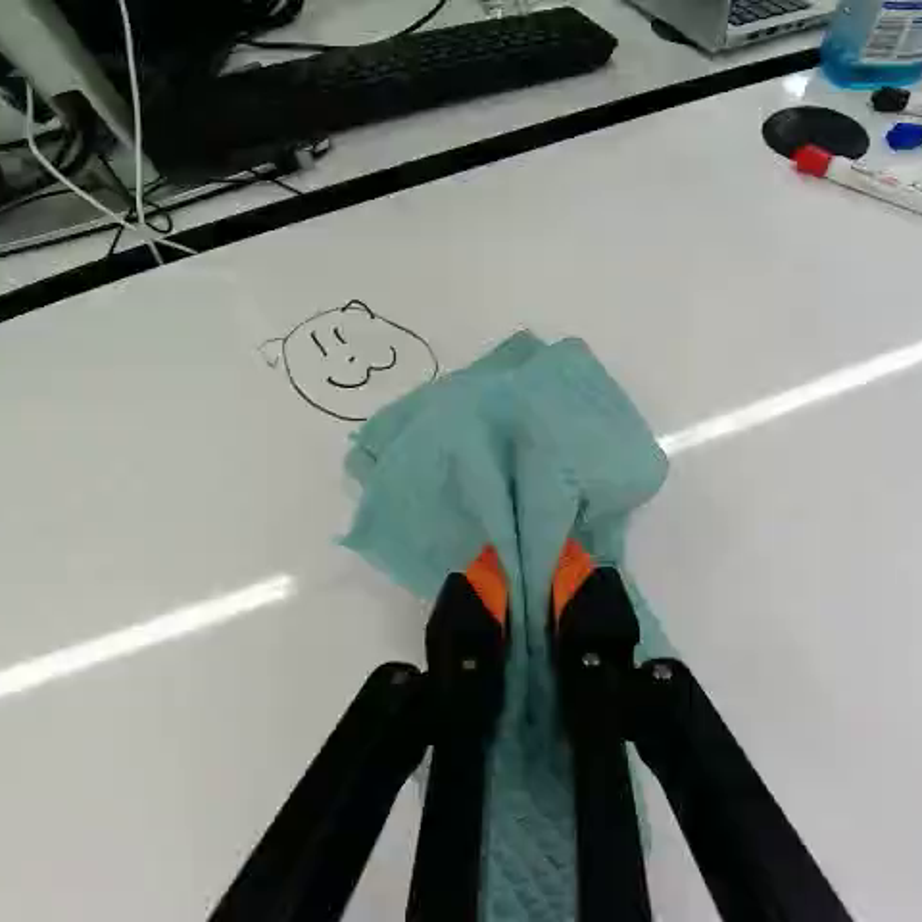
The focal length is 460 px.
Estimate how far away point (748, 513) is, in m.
0.26
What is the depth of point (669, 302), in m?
0.33
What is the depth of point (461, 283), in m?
0.35
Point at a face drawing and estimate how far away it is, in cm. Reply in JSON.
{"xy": [348, 360], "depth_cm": 32.1}
